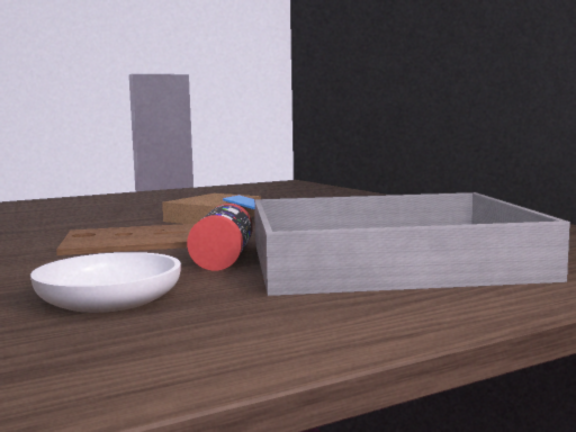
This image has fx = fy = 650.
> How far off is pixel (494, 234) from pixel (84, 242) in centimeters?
roughly 51.3 cm
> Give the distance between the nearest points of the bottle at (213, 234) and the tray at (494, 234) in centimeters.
roughly 0.4 cm
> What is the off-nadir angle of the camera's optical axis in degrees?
roughly 81°
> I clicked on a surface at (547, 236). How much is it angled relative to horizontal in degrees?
roughly 90°
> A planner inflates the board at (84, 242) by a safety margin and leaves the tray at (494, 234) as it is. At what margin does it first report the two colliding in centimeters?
roughly 5.7 cm
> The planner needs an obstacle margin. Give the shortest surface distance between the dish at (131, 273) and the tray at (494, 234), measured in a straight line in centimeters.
roughly 8.1 cm
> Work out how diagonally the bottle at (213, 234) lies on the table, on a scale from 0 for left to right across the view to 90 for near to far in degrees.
roughly 86°
